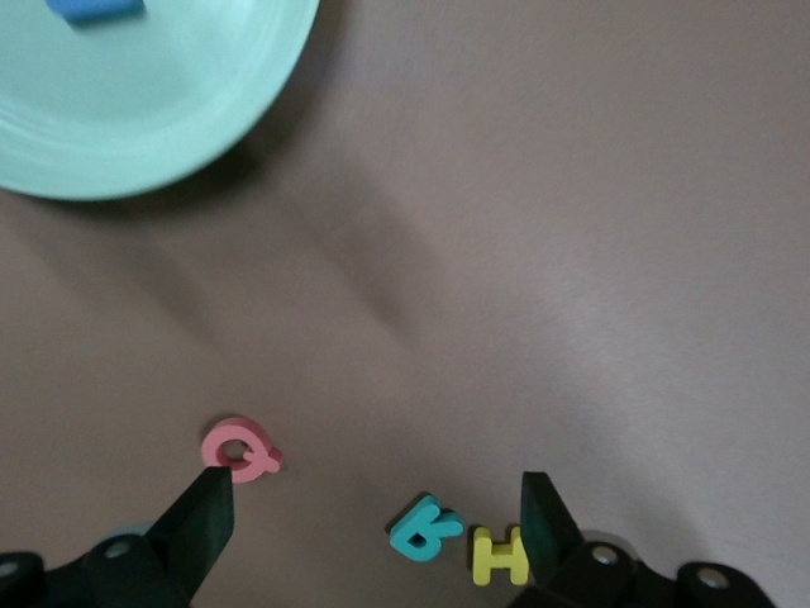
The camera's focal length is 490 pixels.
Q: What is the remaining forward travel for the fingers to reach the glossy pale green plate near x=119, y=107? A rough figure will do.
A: Approx. 41 millimeters
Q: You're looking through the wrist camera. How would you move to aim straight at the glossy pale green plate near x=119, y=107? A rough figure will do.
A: 104 millimeters to the left, then 139 millimeters up
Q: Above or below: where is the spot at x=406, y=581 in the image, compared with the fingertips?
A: Below
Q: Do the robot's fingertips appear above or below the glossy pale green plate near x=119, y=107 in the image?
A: Below
